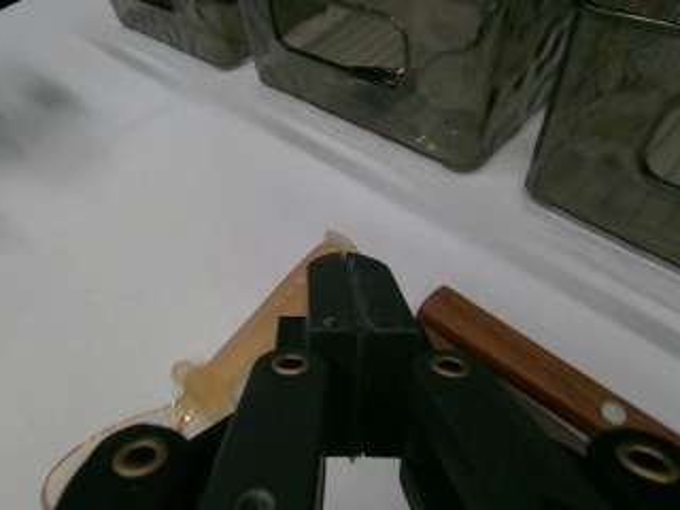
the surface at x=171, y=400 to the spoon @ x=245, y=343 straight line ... 3 centimeters.
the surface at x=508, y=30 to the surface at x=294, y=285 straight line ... 11 centimeters.
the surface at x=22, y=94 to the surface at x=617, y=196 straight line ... 37 centimeters.
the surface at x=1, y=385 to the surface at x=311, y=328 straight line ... 17 centimeters.
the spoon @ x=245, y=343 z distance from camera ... 16 centimeters.
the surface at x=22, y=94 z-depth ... 31 centimeters.
